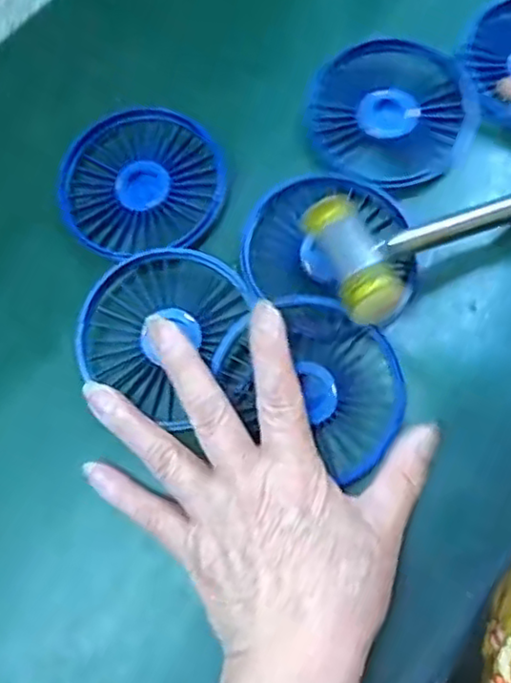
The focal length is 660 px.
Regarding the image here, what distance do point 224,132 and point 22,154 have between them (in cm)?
11.7

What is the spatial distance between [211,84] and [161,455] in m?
0.21

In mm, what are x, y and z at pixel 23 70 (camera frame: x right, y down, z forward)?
(-138, -162, 390)

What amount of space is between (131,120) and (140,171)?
0.095ft

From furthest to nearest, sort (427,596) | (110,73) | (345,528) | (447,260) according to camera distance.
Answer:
(110,73), (447,260), (427,596), (345,528)

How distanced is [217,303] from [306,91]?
0.435 feet

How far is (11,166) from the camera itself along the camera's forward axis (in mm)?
374

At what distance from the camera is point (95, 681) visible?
0.978 ft

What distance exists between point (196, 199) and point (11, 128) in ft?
0.41

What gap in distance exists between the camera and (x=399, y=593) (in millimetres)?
303

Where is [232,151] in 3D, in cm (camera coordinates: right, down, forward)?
(-1.3, -10.3, 35.4)

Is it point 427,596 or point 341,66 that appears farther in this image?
point 341,66

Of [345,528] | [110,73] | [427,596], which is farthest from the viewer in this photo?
[110,73]

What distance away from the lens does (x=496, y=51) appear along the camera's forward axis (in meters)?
0.36

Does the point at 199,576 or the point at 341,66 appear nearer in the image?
the point at 199,576

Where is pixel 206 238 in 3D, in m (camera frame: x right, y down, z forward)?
(-0.025, -0.053, 0.341)

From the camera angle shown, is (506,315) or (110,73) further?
(110,73)

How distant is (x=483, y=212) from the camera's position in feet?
1.01

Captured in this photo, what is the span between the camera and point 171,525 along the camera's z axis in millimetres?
295

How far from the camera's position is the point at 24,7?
0.40m

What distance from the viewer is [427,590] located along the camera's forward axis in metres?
0.30

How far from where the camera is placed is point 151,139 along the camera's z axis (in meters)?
0.36

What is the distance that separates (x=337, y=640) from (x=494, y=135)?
0.883ft
